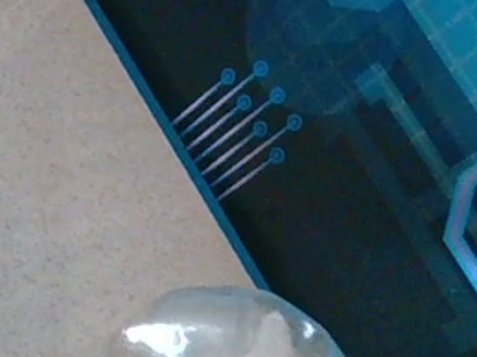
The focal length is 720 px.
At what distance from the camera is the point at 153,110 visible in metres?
0.87

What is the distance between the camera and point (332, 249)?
0.81 meters

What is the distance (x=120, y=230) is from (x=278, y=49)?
0.922 ft

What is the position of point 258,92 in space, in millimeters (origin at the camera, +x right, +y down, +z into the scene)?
(22, -96, 835)

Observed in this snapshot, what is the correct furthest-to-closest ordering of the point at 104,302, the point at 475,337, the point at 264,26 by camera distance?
the point at 264,26 → the point at 475,337 → the point at 104,302

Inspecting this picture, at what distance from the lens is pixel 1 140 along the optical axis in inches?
24.95

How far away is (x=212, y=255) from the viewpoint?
0.78 metres

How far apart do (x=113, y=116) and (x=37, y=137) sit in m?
0.13

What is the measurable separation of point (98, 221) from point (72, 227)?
0.04 metres

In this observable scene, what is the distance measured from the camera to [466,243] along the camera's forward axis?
73.4 centimetres

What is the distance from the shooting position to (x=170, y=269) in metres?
0.71

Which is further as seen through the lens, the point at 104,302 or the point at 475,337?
the point at 475,337

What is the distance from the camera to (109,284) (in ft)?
2.07

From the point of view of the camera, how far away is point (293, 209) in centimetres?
82.6

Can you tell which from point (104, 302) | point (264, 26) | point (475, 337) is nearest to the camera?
point (104, 302)

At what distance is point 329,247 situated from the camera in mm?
810

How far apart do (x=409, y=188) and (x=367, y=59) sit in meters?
0.14

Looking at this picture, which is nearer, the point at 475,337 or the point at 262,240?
the point at 475,337

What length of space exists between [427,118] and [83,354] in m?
0.42

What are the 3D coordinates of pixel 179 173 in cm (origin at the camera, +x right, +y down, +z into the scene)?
(-6.8, -0.4, 82.4)

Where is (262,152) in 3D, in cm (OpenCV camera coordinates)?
(2.7, -2.9, 83.9)

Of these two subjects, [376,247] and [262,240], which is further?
[262,240]

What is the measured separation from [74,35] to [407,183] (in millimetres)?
405
